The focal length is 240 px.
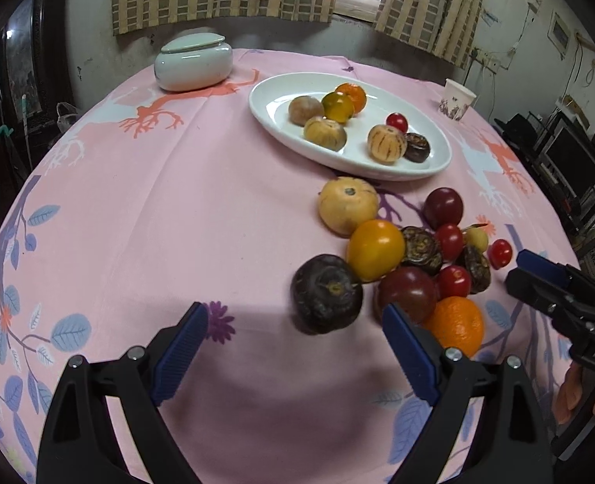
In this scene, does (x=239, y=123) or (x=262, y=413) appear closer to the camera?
(x=262, y=413)

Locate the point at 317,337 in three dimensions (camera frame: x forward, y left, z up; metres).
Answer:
(0.137, -0.012, -0.058)

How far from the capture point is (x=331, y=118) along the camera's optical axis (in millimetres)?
255

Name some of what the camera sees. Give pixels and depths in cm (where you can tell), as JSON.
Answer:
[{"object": "lid", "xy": [193, 42], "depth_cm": 24.6}, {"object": "dark purple round water chestnut", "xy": [326, 293]}]

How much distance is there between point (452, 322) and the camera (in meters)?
0.115

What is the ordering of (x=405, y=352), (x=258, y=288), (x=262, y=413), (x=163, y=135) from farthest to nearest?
(x=163, y=135)
(x=258, y=288)
(x=262, y=413)
(x=405, y=352)

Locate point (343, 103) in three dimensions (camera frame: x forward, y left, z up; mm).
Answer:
(244, -54, 162)

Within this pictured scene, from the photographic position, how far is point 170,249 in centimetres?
15.2

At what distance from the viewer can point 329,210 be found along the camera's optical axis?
0.542ft

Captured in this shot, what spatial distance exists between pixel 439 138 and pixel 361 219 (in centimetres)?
21.4

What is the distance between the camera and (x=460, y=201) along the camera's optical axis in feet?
0.589

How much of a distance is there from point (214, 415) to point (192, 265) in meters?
0.097

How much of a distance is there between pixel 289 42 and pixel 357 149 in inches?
35.04

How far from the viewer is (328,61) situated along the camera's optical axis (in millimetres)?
448

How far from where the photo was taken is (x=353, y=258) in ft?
0.487

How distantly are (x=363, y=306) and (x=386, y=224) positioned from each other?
0.186 feet

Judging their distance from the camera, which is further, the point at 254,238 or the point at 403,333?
the point at 254,238

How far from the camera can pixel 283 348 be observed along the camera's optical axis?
0.131 m
